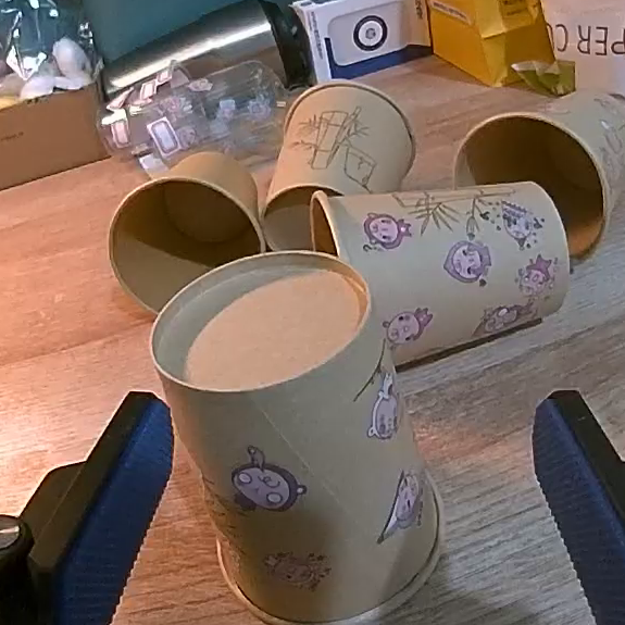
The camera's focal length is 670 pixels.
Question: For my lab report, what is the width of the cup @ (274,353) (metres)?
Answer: roughly 0.049 metres

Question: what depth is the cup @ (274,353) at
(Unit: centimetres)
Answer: About 14.5 centimetres from the camera.

